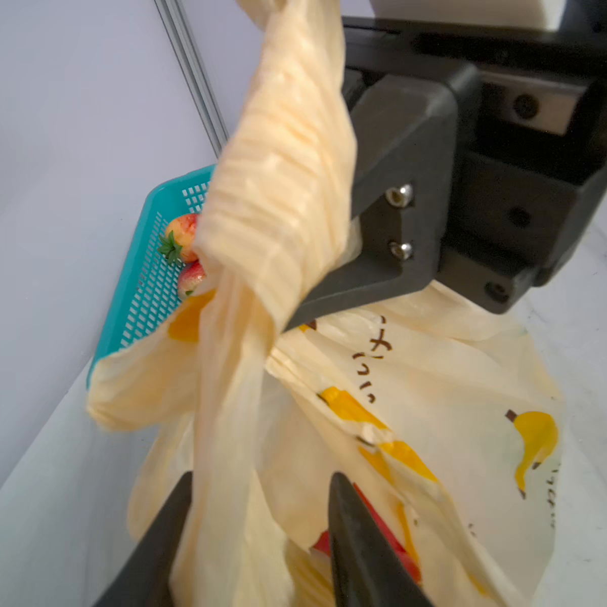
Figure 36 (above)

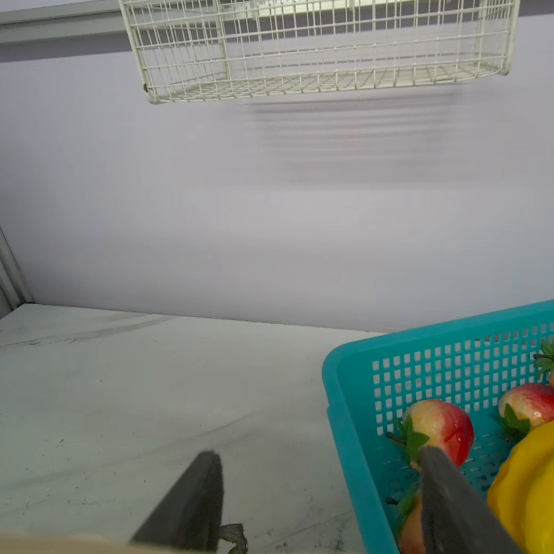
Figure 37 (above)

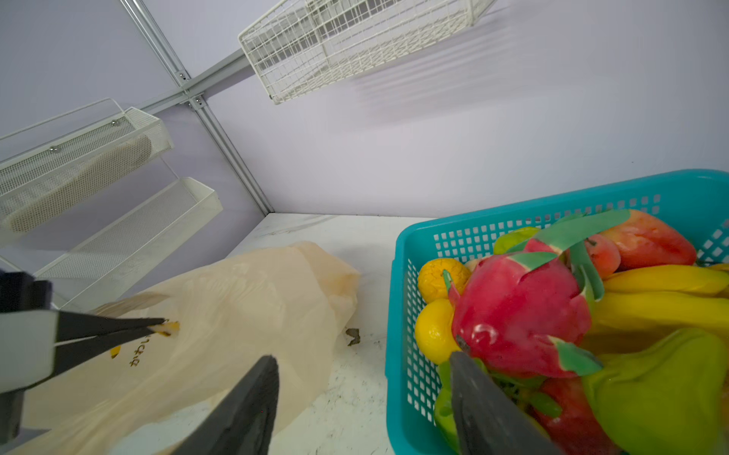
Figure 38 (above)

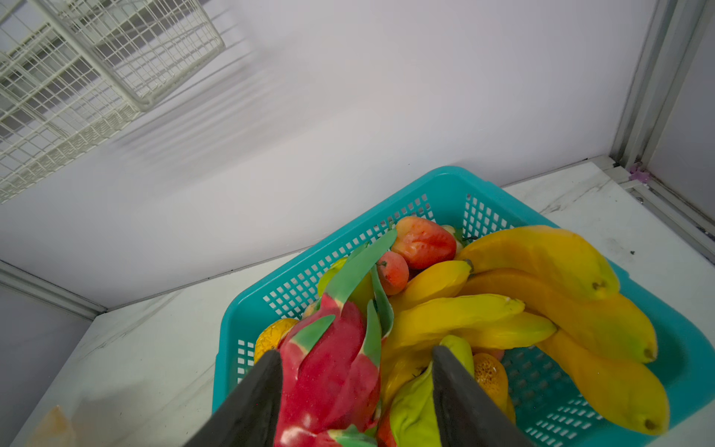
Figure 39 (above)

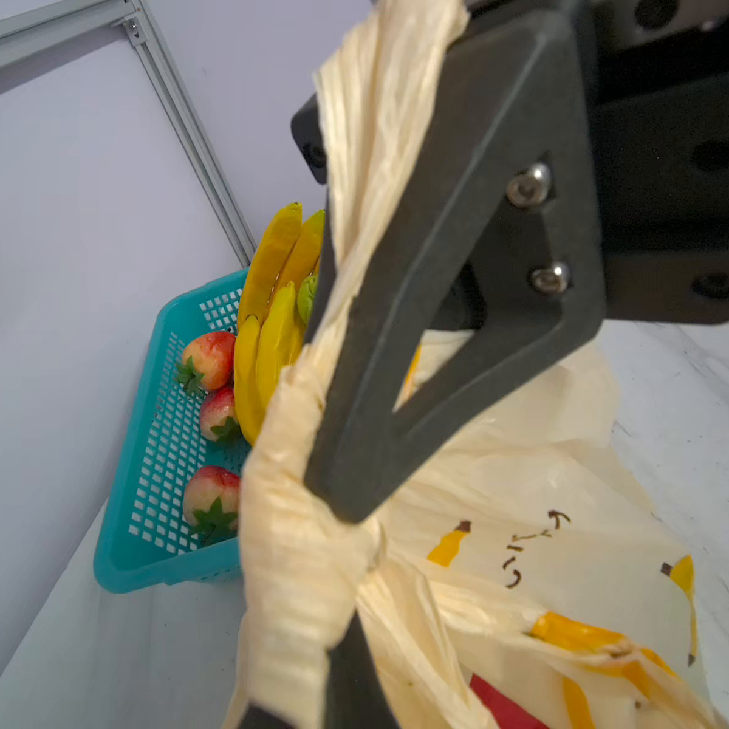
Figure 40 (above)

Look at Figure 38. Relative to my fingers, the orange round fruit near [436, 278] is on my right.
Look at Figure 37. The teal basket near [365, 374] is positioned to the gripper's right.
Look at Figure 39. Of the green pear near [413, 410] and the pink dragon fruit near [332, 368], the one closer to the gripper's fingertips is the pink dragon fruit.
